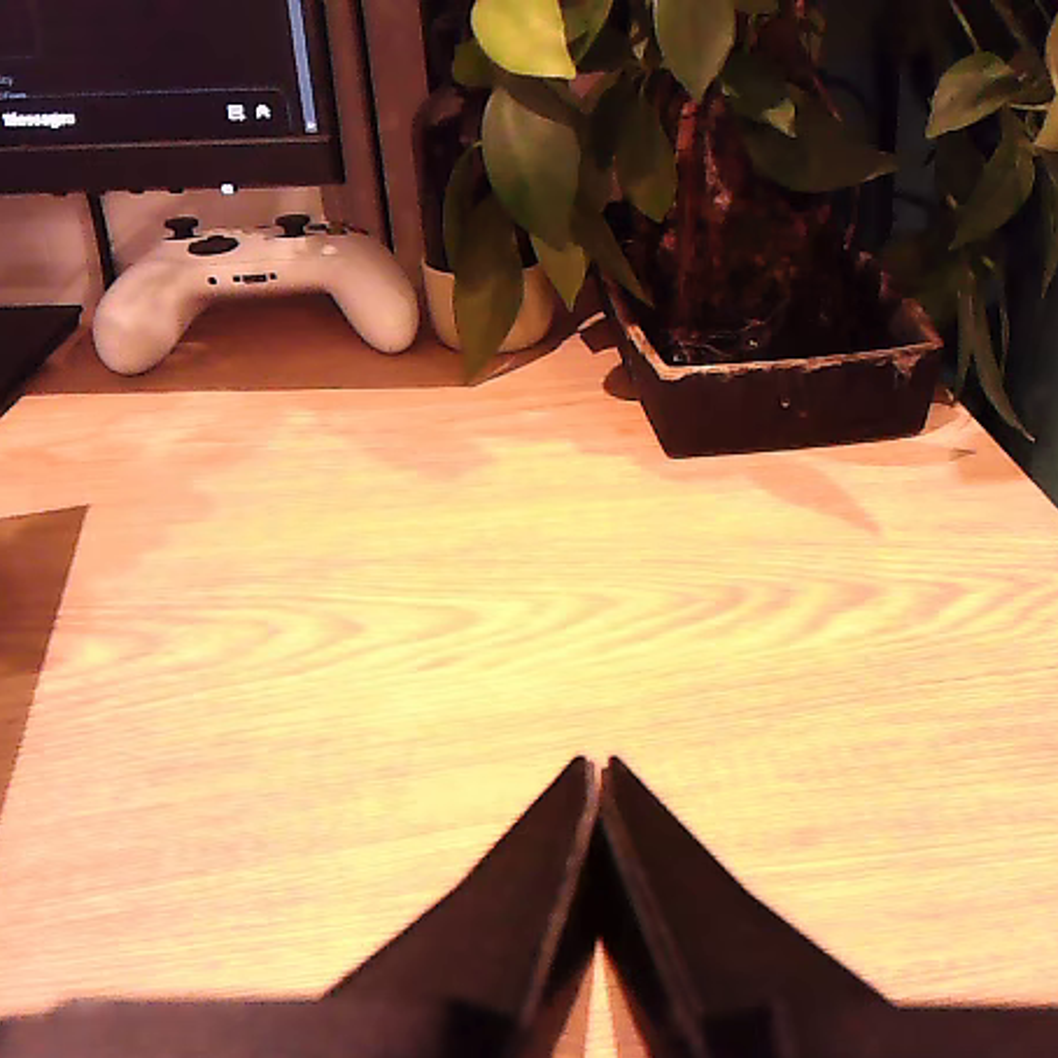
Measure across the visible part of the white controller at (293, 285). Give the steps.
True size ≈ 14.9 cm
Edges: (100, 301), (404, 276)
Size in the image = √((404 - 100)² + (301 - 276)²) = 305 px
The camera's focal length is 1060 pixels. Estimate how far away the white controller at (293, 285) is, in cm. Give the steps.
Distance = focal length · true size / size in the image = 1060 · 14.9 / 305 = 51.8 cm
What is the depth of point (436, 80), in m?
0.508
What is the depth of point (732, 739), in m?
0.315
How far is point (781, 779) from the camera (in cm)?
30.2
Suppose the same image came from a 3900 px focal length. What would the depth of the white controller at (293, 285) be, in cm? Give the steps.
Distance = focal length · true size / size in the image = 3900 · 14.9 / 305 = 190.5 cm
